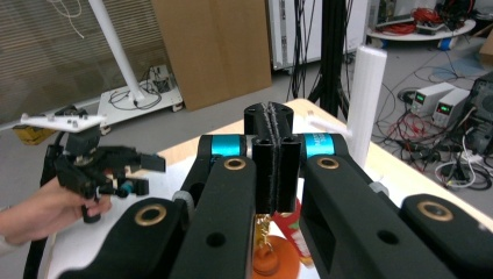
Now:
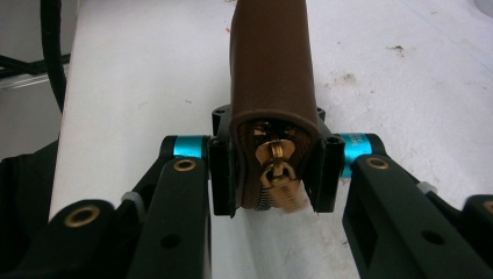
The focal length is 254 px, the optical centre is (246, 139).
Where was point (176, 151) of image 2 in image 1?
on the gripper
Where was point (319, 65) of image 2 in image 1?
out of view
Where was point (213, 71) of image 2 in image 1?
out of view
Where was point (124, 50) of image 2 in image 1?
out of view
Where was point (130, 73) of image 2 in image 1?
out of view
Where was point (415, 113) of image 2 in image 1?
out of view
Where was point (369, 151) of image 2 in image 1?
on the gripper
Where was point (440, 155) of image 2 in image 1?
out of view
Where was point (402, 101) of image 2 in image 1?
out of view
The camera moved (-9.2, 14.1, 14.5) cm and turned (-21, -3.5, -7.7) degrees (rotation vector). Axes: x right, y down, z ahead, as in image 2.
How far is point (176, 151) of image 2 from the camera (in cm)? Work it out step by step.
Same point in image 1: it moves with the camera, so can't triangulate
Depth by eye: about 9.0 cm
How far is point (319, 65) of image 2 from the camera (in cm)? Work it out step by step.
Same point in image 1: out of view, so can't triangulate
Depth by eye: about 19.0 cm
